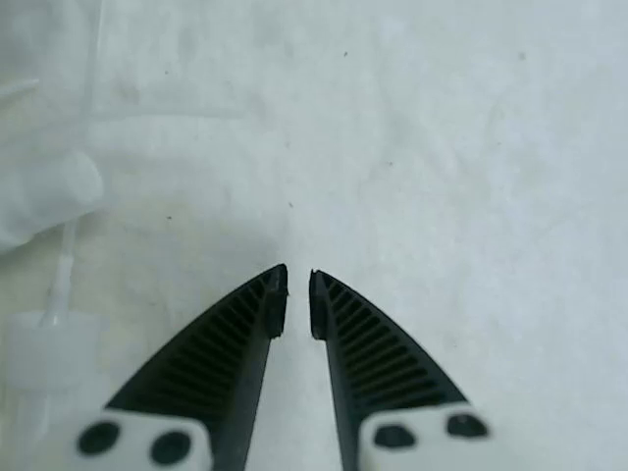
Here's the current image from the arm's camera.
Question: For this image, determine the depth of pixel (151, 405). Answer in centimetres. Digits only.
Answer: 8.9

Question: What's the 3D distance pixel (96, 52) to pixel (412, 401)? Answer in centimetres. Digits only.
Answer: 15.2

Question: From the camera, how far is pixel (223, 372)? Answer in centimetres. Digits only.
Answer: 9.8

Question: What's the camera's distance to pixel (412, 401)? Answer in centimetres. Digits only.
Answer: 8.2

